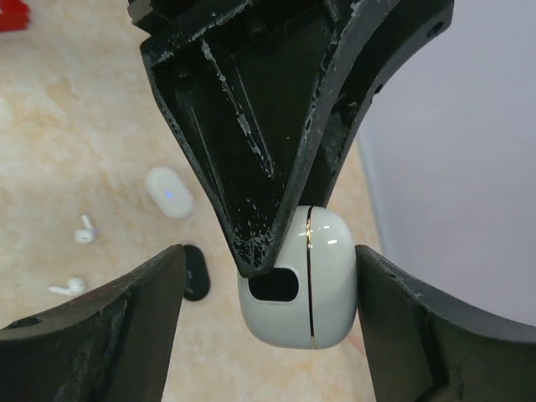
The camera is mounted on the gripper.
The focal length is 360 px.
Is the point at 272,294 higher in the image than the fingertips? No.
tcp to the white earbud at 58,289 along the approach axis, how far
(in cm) I'd say 8.4 cm.
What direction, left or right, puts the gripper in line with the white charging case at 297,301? Easy: right.
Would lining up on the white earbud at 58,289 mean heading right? No
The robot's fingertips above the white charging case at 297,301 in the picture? Yes.
